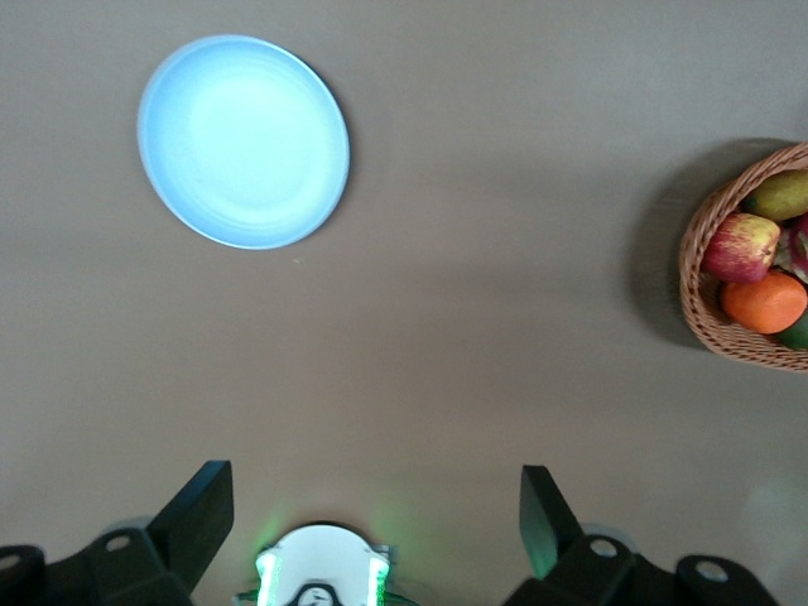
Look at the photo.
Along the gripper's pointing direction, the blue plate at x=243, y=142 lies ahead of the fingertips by 34.5 cm.
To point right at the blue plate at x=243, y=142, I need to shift 15.7 cm to the left and 20.0 cm up.
